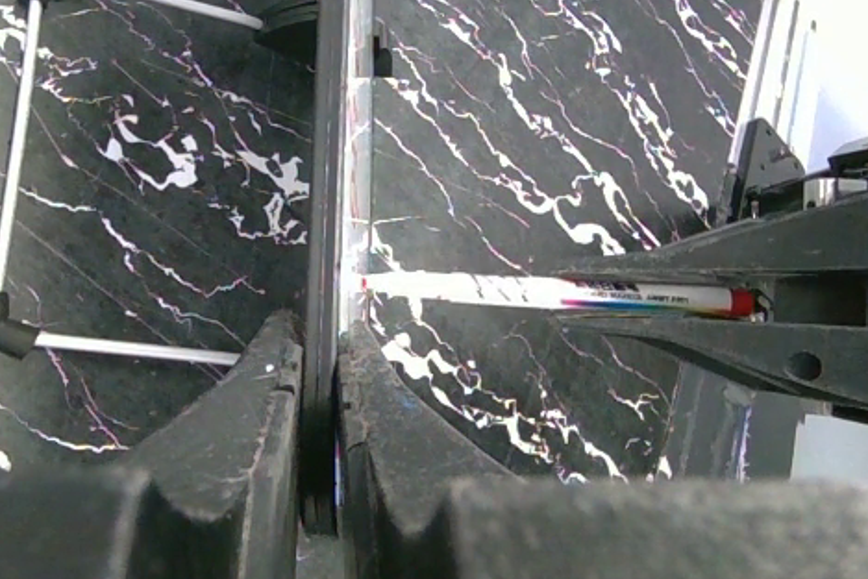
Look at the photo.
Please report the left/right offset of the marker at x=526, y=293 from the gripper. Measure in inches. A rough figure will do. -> right by 3
